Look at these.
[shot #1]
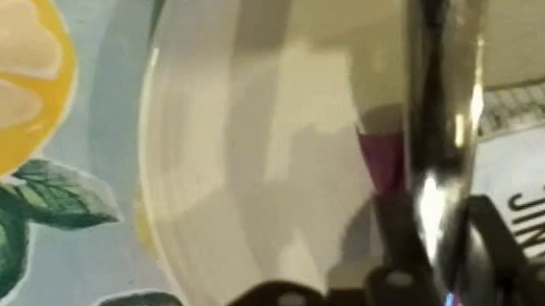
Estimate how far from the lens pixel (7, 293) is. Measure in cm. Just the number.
24.7
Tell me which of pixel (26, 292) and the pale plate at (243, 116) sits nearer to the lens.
pale plate at (243, 116)
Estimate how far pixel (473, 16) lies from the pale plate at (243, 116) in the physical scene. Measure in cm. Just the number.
8.7
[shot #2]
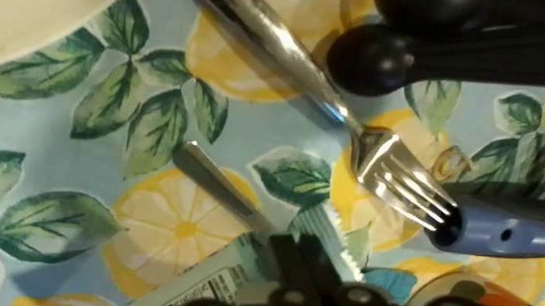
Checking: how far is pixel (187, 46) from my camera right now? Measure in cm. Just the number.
23.2
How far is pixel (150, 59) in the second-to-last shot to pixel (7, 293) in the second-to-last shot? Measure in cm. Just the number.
9.3
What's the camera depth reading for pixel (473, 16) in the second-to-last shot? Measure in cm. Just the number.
13.7
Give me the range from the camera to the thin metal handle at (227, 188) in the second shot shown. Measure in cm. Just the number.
25.9
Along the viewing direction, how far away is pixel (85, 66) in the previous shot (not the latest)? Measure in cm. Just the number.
21.5
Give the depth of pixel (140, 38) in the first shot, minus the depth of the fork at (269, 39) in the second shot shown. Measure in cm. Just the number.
-3.4
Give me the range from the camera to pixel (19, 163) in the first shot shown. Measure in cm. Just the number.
22.7
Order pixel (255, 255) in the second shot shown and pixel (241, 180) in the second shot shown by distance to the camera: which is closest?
pixel (255, 255) in the second shot shown
